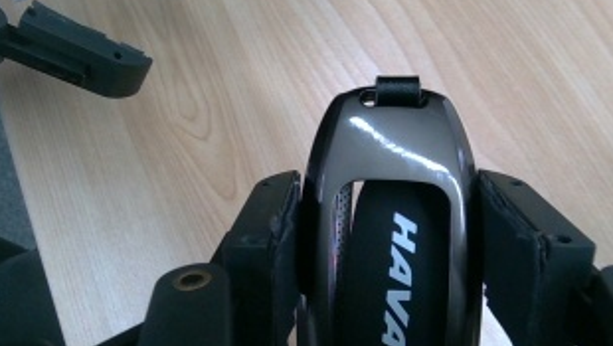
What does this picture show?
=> It shows a shiny dark key fob with white lettering held between black gripper fingers above a light wood-grain surface.
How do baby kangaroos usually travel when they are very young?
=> They ride in their mother's pouch.
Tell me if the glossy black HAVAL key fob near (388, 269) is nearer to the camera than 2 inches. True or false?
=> False
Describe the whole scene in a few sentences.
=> A black gripper is holding a glossy dark object with a black middle and white lettering, which looks like a car key fob in a case. Below it is a surface with a light wood grain. Another black part pokes in at the upper left.
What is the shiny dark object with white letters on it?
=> A car key fob
